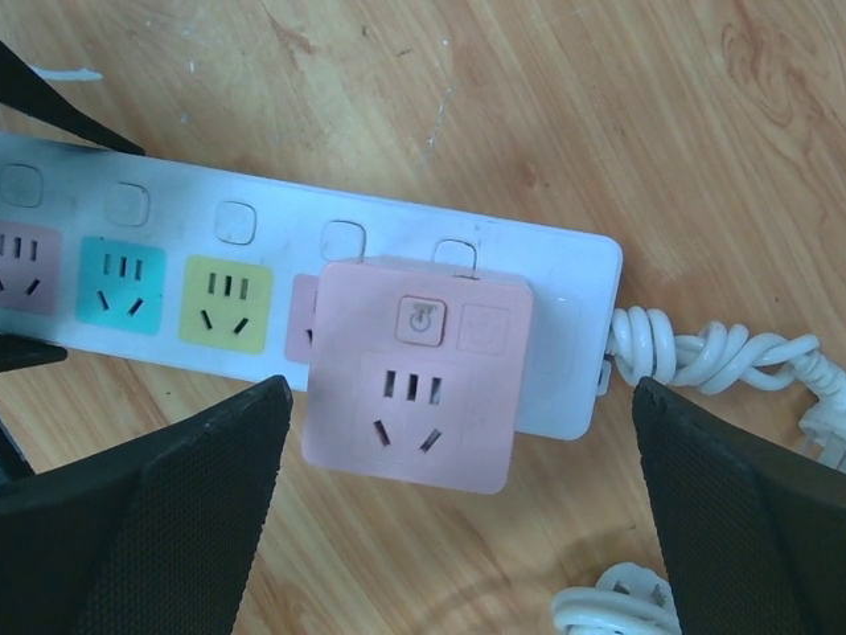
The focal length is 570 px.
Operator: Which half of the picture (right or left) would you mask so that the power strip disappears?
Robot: Left.
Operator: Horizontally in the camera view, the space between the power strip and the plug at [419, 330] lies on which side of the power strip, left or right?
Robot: Right.
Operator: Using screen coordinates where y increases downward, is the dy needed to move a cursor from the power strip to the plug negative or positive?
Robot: Positive.
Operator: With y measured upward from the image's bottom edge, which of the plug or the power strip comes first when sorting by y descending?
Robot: The power strip.
